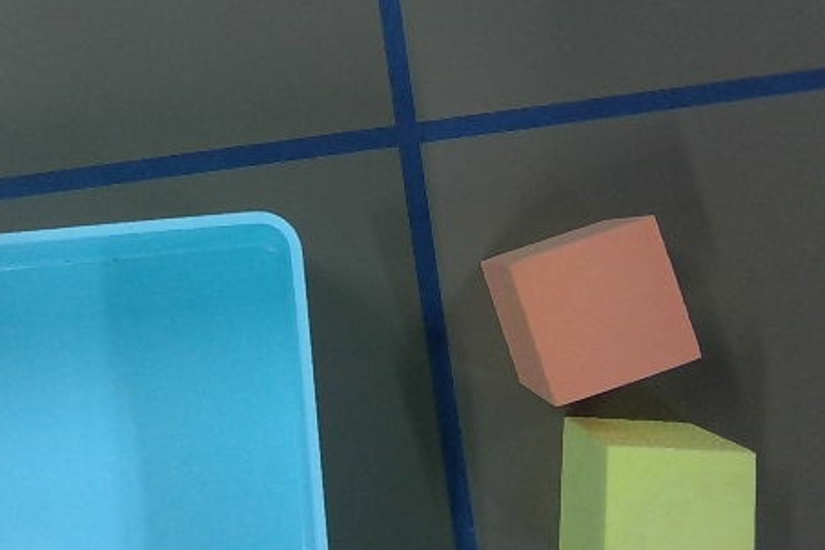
Give me the width of the orange cube at (590, 306), please.
(a) 15.9 cm
(b) 7.5 cm
(c) 33.6 cm
(b) 7.5 cm
Can you tell how far the orange cube at (590, 306) is from the camera?
(a) 34.0 cm
(b) 50.1 cm
(a) 34.0 cm
